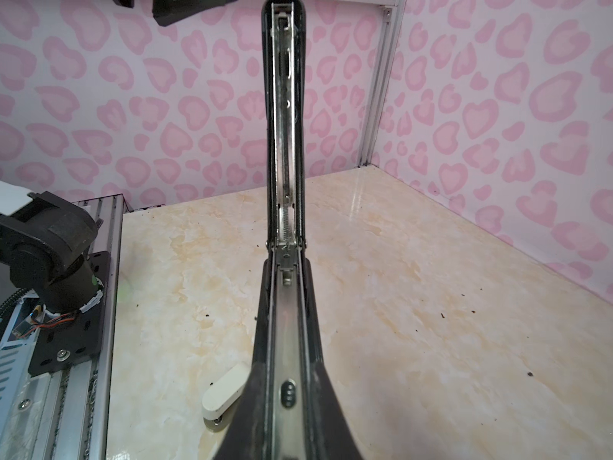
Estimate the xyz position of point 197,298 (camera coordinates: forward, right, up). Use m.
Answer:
(0.383, -0.169, -0.099)

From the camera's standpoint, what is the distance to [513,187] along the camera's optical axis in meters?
0.56

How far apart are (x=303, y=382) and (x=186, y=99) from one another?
2.135 ft

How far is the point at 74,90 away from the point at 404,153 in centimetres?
79.7

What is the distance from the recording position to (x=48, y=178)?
513 millimetres

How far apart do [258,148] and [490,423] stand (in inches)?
26.56

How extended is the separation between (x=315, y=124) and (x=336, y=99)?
0.09 meters

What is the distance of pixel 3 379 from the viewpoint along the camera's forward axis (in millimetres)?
269

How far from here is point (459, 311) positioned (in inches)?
16.22

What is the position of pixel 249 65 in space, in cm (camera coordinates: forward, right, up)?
(60.1, -13.7, 36.5)

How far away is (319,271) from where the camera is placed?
0.45m

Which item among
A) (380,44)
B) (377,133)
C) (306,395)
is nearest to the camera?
(306,395)

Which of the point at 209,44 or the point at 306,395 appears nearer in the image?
the point at 306,395

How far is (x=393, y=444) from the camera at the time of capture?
269mm

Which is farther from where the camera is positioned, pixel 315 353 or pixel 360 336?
pixel 360 336

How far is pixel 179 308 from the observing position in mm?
368

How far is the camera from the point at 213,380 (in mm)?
296
